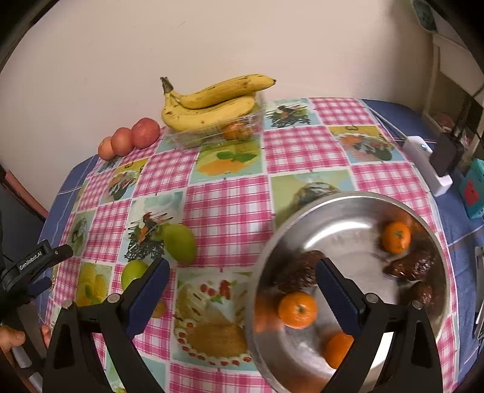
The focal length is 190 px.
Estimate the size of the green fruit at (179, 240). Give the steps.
Real size ≈ 4.7 cm
Endpoints: (178, 223), (182, 263)
Size in the image = √((182 - 178)² + (263 - 223)²) = 40 px
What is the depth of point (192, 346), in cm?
16.1
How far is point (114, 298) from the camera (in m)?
0.062
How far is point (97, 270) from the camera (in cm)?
24.3
